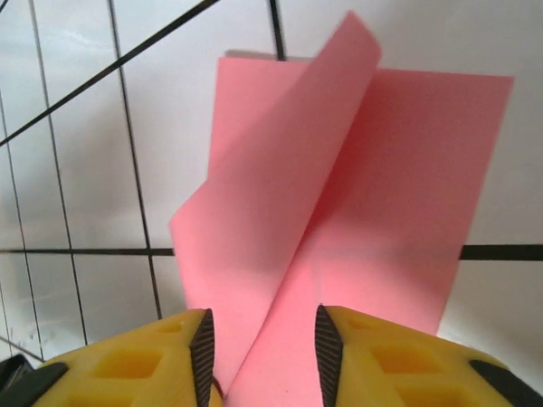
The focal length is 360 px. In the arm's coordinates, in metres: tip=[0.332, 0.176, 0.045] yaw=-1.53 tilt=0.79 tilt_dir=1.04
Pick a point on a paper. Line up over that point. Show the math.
Paper: at (349, 163)
Going straight down, the gripper lands at: (331, 289)
Gap right in the picture ≈ 0.008 m
Gap up in the picture ≈ 0.042 m
Picture right, in the arm's axes = (cos(yaw), sin(yaw)) = (cos(-1.53), sin(-1.53)) = (0.041, -0.999)
Picture up, in the arm's axes = (-sin(yaw), cos(yaw)) = (0.999, 0.041)
Move = gap right · picture right + gap up · picture up = 0.008 · (0.041, -0.999) + 0.042 · (0.999, 0.041) = (0.042, -0.006) m
Goal = tip + move = (0.332, 0.176) + (0.042, -0.006) = (0.374, 0.170) m
Distance to move = √(0.042² + (-0.006)²) = 0.042 m
Lined up before moving (within 0.02 m)? 0.042 ≥ 0.02, so no
